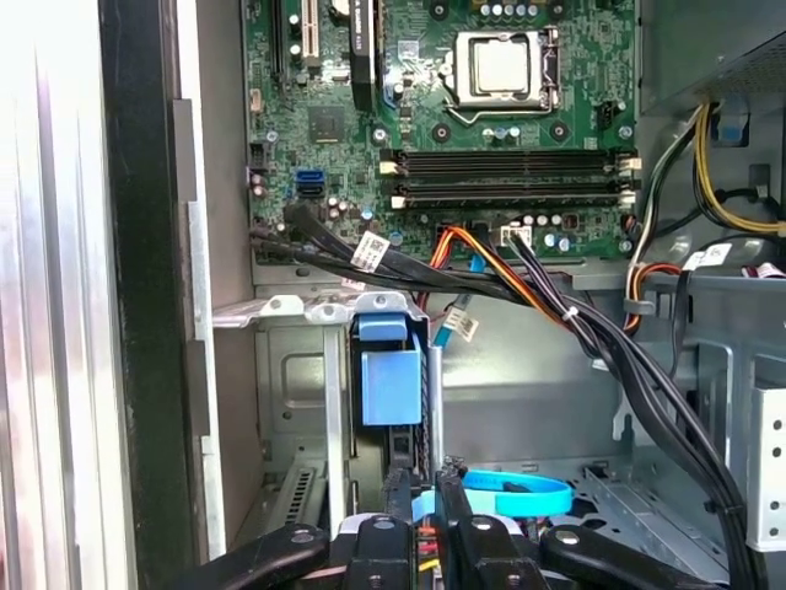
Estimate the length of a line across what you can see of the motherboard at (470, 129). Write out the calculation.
Actual span: about 24.3 cm
Edge pixels: (248, 129), (634, 129)
Span in the image = 634 - 248 = 386 px
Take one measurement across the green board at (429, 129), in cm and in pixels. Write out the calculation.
Actual span: about 24.2 cm
Edge pixels: (248, 129), (631, 129)
Span in the image = 631 - 248 = 383 px
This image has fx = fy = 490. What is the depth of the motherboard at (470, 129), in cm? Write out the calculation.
Depth = focal length * actual span / span in the image = 490 * 24.3 / 386 = 30.8 cm
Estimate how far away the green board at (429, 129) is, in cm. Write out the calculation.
Depth = focal length * actual span / span in the image = 490 * 24.2 / 383 = 31.0 cm
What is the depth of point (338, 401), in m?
0.174
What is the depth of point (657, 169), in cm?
30.9
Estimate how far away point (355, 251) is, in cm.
24.2
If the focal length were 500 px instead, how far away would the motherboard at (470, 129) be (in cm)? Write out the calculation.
Depth = focal length * actual span / span in the image = 500 * 24.3 / 386 = 31.5 cm
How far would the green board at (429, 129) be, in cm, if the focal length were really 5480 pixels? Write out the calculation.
Depth = focal length * actual span / span in the image = 5480 * 24.2 / 383 = 346.3 cm
